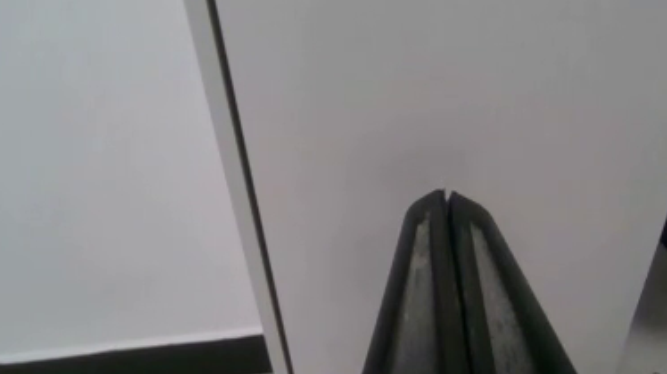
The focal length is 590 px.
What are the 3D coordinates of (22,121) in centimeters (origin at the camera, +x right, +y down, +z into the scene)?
(-25.0, -5.1, 51.1)

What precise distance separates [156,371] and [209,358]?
0.200 feet

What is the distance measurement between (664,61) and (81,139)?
0.448m

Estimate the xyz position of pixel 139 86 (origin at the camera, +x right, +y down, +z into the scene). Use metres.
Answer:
(-0.153, -0.079, 0.497)

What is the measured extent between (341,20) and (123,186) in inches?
15.06

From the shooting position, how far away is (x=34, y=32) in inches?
18.64

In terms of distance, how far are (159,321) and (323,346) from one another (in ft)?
1.227

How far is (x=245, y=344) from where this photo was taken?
648 millimetres

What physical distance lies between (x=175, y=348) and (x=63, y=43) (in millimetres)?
331

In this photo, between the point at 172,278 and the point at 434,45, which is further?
the point at 172,278

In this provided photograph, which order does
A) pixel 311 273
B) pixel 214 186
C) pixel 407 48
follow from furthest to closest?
pixel 214 186, pixel 311 273, pixel 407 48

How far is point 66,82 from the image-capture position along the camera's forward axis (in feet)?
1.620

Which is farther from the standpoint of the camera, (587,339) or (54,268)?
(54,268)

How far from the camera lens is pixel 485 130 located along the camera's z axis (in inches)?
9.76

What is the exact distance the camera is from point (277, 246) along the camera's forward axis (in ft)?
0.892

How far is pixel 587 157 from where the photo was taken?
0.263 metres

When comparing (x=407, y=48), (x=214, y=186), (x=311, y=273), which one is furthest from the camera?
(x=214, y=186)

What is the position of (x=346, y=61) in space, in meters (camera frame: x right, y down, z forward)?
(0.006, -0.047, 0.226)

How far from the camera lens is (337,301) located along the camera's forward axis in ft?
0.959

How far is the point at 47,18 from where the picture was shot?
1.535 feet

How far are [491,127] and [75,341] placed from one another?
0.553m

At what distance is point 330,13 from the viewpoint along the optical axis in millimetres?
215
